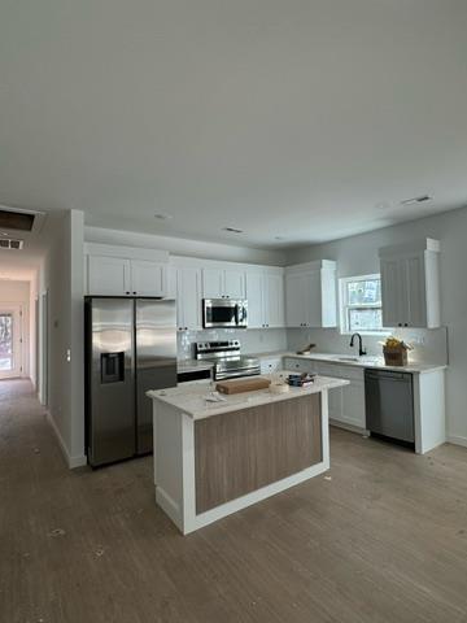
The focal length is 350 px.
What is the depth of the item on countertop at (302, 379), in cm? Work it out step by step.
Edge pixels: (286, 380), (314, 379)
True size ≈ 26.4 cm
Apparent size = √((314 − 286)² + (380 − 379)²) = 28 px
Distance from the camera = focal length × true size / apparent size = 350 × 26.4 / 28 = 330.0 cm
